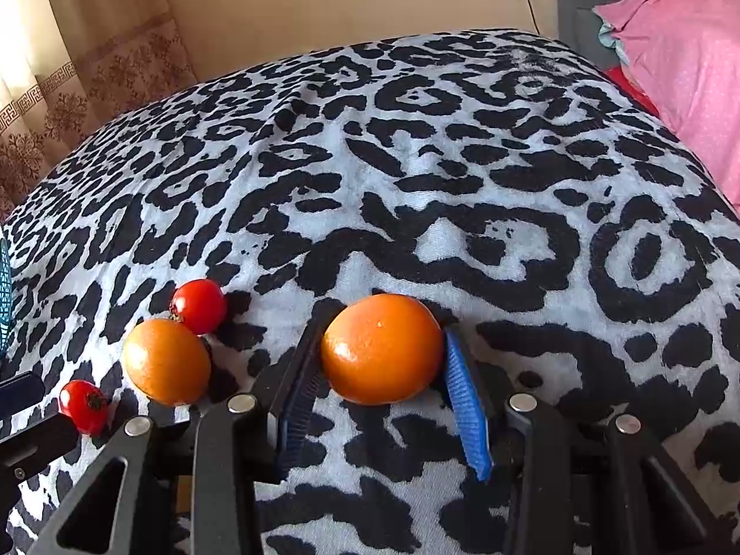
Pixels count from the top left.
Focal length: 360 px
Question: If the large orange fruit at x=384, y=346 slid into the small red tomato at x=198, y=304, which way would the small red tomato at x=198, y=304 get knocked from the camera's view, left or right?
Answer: left

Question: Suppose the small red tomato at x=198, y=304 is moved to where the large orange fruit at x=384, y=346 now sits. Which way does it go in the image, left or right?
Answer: right

